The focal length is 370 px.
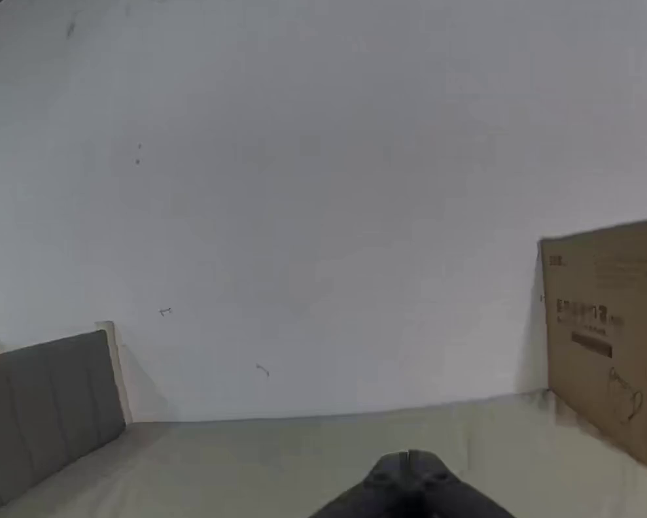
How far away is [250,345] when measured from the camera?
1178 mm

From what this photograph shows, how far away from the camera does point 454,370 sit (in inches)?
41.76

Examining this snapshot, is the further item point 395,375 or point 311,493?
point 395,375

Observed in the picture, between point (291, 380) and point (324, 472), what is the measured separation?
17.21 inches

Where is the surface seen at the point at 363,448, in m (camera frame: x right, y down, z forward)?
(0.084, 0.463, 0.825)

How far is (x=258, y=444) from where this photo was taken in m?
0.940

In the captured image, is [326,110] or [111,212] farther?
[111,212]

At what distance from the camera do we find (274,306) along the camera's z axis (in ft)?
3.834

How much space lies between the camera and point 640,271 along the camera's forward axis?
1.702ft

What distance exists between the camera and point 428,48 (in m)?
1.117

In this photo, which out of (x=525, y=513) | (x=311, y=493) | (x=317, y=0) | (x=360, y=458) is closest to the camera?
(x=525, y=513)

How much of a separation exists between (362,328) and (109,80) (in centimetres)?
145.7

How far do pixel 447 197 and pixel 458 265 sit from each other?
21.3cm

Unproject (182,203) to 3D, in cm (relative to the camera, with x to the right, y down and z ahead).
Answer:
(-49.2, -19.5, 124.1)

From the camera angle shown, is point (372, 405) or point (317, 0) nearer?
point (372, 405)

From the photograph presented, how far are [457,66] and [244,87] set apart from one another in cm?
72.3

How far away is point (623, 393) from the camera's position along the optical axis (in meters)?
0.569

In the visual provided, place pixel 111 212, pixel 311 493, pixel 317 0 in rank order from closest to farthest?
pixel 311 493 → pixel 317 0 → pixel 111 212

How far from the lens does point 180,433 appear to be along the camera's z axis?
108.1cm

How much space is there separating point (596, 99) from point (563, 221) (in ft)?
1.616

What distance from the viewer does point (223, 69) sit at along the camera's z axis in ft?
4.079

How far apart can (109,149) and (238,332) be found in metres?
0.898

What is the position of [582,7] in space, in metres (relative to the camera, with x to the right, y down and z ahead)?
(0.927, -1.045, 1.002)
